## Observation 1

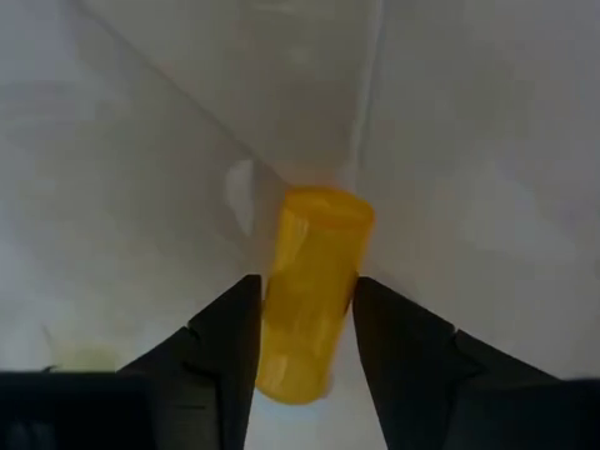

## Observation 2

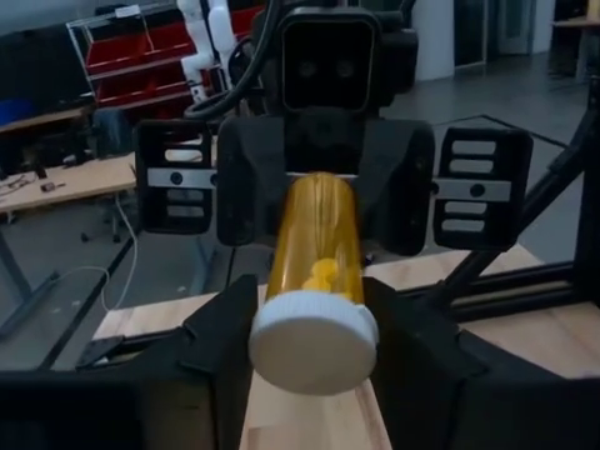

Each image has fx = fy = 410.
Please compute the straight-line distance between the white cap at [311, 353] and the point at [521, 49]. 708.3 cm
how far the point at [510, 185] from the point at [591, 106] 38.3 cm
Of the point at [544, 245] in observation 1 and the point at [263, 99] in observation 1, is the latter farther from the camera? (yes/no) No
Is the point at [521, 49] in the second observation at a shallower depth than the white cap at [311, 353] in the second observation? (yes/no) No
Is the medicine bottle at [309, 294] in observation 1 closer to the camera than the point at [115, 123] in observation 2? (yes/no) Yes
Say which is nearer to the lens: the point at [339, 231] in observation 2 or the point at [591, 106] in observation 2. The point at [339, 231] in observation 2
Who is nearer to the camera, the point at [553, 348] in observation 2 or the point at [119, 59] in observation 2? The point at [553, 348] in observation 2
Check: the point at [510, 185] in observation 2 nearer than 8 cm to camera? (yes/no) No
